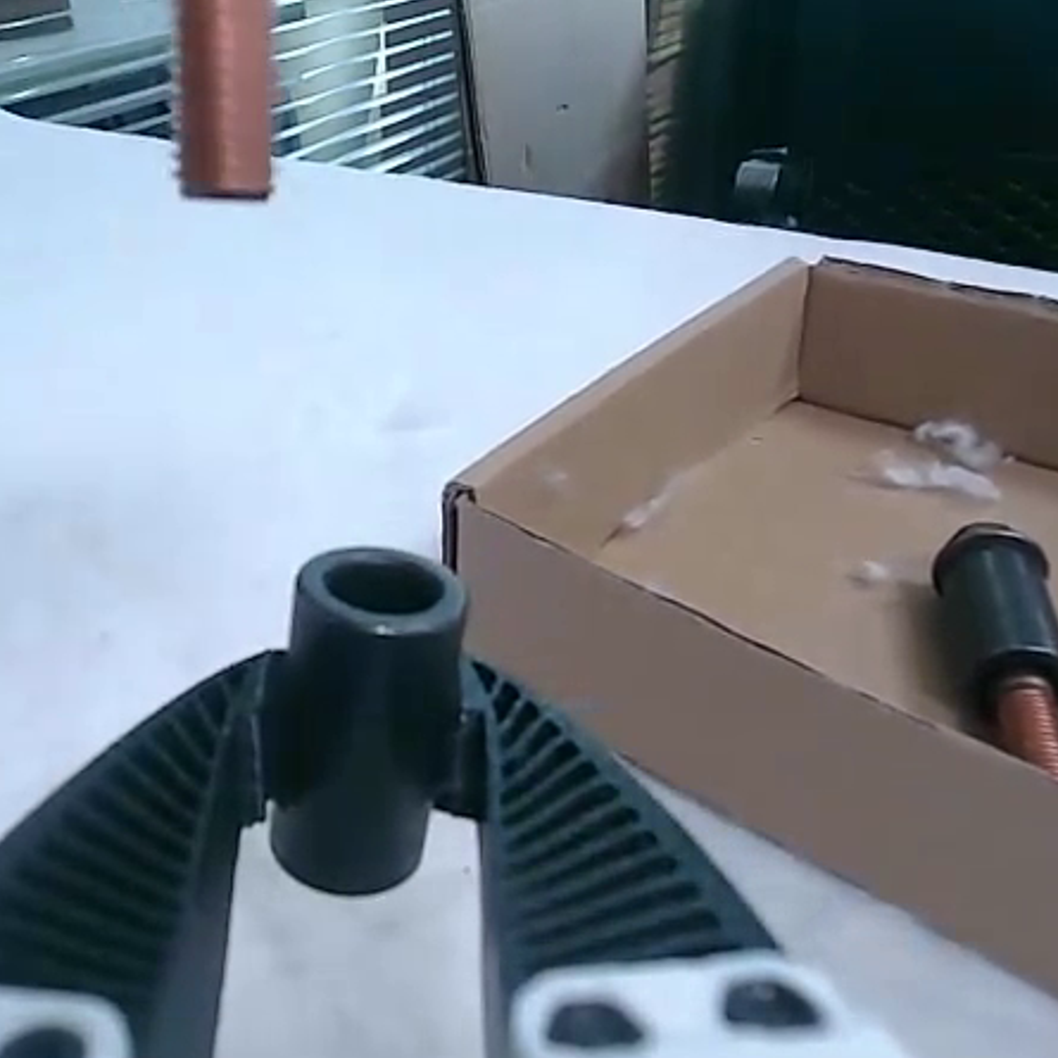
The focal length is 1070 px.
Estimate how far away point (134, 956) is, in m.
0.082
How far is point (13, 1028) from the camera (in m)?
0.071
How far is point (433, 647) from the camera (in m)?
0.115
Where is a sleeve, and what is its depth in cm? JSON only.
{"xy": [372, 666], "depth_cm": 11.4}
